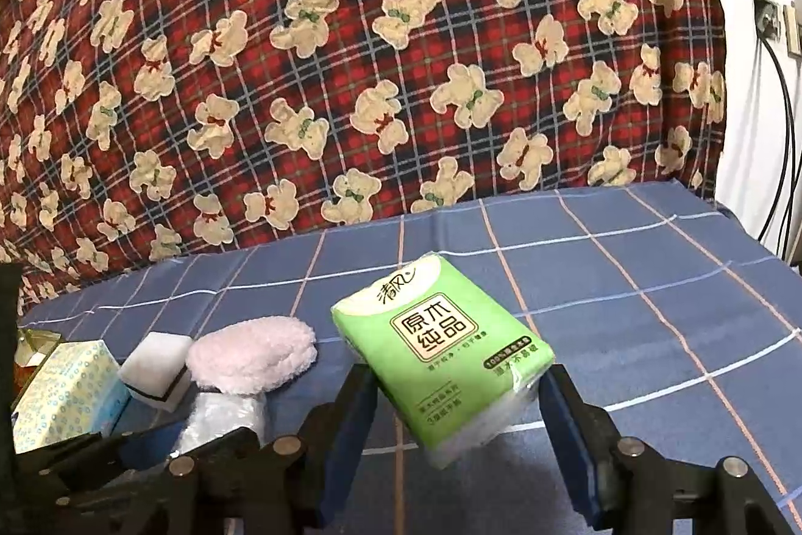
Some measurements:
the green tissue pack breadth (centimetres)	5
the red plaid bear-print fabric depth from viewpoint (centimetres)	31
